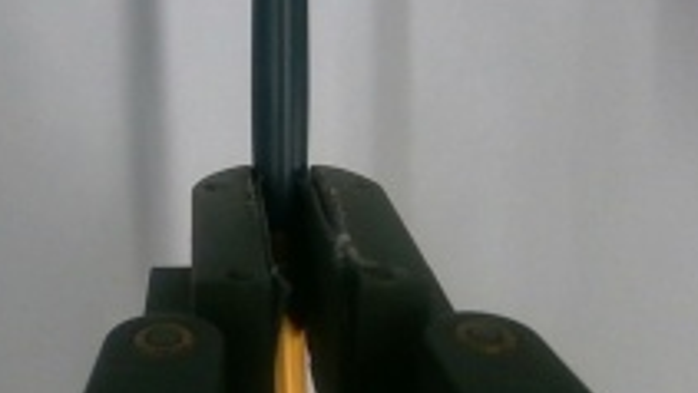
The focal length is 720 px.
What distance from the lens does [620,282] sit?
19.9 cm

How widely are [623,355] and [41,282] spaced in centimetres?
15.2

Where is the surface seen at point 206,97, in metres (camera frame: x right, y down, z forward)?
(-0.032, -0.022, 0.162)

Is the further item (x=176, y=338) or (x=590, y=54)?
(x=590, y=54)

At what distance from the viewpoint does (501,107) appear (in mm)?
183

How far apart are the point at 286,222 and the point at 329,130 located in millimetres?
76

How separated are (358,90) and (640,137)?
0.074 m

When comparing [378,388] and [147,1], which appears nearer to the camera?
[378,388]

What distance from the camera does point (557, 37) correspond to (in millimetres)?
185

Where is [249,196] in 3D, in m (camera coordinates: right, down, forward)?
(-0.013, 0.000, 0.093)

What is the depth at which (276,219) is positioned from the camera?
9.7 centimetres

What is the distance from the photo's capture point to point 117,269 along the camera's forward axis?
0.526 ft

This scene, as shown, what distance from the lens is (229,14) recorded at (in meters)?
0.161

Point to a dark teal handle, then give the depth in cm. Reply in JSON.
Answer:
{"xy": [279, 18], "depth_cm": 9.1}

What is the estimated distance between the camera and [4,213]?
15.1 cm

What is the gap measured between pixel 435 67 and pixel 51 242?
9.8 centimetres

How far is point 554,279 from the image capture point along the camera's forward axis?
19.4 centimetres

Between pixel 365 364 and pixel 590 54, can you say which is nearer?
pixel 365 364
